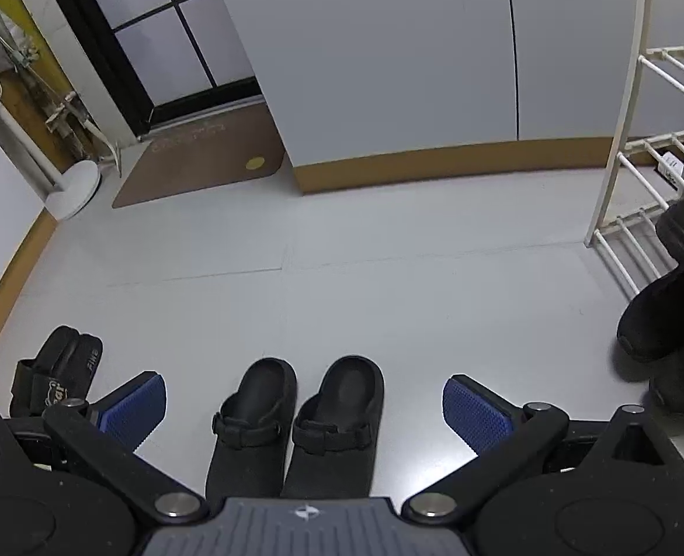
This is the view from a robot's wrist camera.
Question: Report the depth value at pixel (x=38, y=345).
A: 413mm B: 927mm C: 619mm
Answer: B

Question: How far off is the brown doormat @ (x=202, y=154) from whoever took this picture?
A: 2550mm B: 1267mm
Answer: B

Question: Give me the direct distance from pixel (x=437, y=308) to the brown doormat @ (x=202, y=154).
A: 608mm B: 911mm C: 2048mm D: 1366mm
Answer: B

Question: How far is the white shoe rack @ (x=625, y=114) away from pixel (x=154, y=197)?
A: 813mm B: 1190mm
Answer: B

Question: What's the distance between pixel (x=368, y=200) and pixel (x=327, y=162)?
A: 196mm B: 123mm C: 312mm
Answer: B

Question: When you look at this photo, can you tell me which of the two, the white shoe rack @ (x=625, y=114) or pixel (x=368, y=200), is positioned farther away from the camera that took it?
A: the white shoe rack @ (x=625, y=114) B: pixel (x=368, y=200)
Answer: B

Question: Which is the far one, pixel (x=462, y=313) or pixel (x=154, y=197)?
A: pixel (x=154, y=197) B: pixel (x=462, y=313)
Answer: A

Question: Roughly how much farther back than pixel (x=437, y=308) is pixel (x=469, y=185)?
A: 88mm B: 168mm
Answer: B

